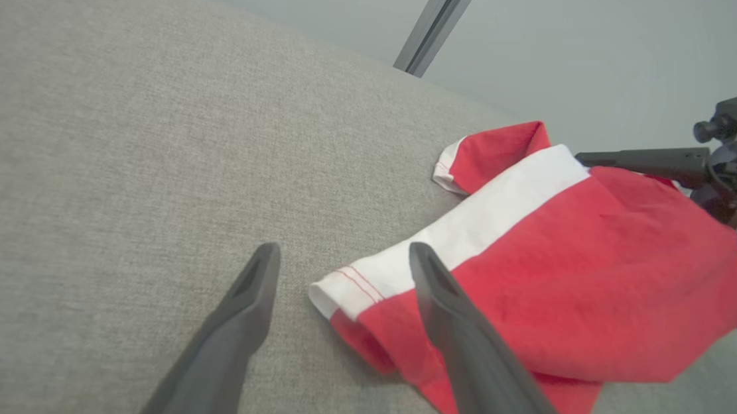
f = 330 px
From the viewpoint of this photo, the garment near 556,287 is 13.6 centimetres away.
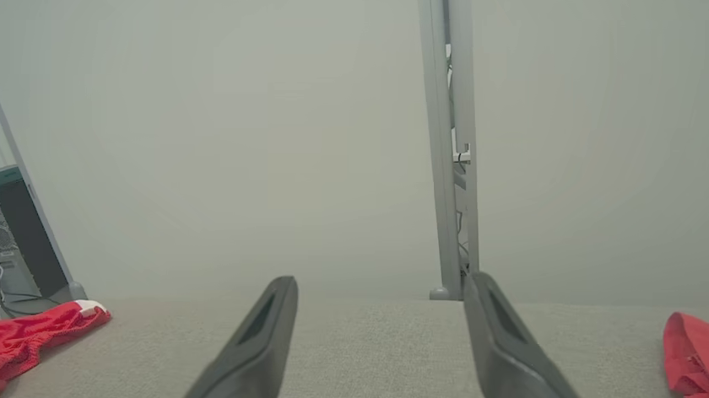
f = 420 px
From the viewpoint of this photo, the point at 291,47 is 69.4 centimetres away.
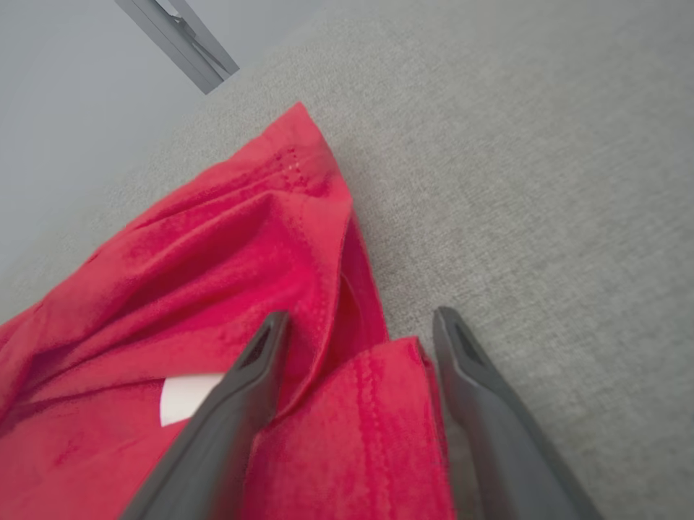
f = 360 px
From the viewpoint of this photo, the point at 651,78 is 9.9 centimetres away.
